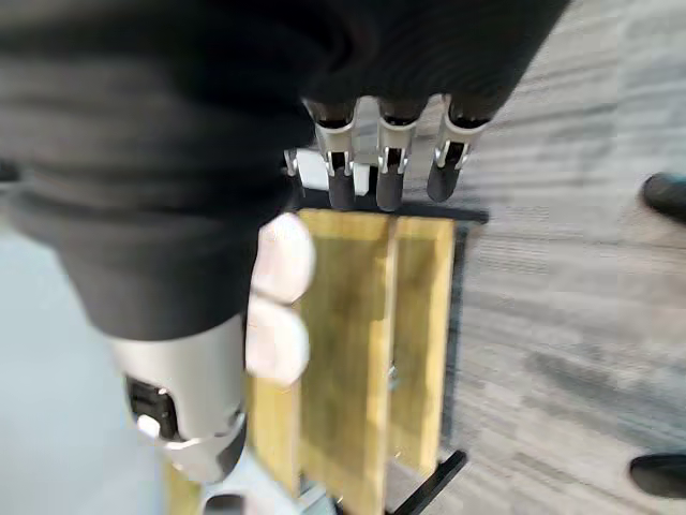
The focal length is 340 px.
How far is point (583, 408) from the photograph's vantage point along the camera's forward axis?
1.912 feet

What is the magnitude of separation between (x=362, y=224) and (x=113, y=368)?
42.4 centimetres

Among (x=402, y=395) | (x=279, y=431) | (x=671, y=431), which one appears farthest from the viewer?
(x=402, y=395)

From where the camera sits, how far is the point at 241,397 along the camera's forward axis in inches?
2.90

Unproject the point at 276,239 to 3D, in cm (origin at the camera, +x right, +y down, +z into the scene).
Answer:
(-5.7, -3.5, 36.6)

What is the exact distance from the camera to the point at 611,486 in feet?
1.830

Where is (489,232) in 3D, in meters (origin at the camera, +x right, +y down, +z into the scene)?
(0.323, -0.079, 0.676)

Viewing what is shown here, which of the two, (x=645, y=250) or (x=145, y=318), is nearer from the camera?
(x=145, y=318)

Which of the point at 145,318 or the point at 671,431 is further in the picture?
the point at 671,431

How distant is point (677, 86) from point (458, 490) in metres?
0.846

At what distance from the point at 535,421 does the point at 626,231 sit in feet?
1.222

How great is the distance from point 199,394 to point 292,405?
14.94 inches

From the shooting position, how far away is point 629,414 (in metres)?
0.537

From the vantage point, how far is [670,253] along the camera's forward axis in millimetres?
491

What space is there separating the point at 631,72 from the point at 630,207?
0.204 meters

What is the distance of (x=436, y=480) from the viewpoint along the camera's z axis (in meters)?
0.668

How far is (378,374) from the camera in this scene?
1.774 ft

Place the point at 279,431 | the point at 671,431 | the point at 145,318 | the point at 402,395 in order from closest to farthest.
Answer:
the point at 145,318
the point at 279,431
the point at 671,431
the point at 402,395

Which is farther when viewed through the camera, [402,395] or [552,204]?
[402,395]

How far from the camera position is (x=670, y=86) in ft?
1.550

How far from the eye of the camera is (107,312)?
5.2cm

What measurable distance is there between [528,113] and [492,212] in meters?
0.183

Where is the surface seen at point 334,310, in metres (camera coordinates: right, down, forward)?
(0.012, 0.067, 0.583)
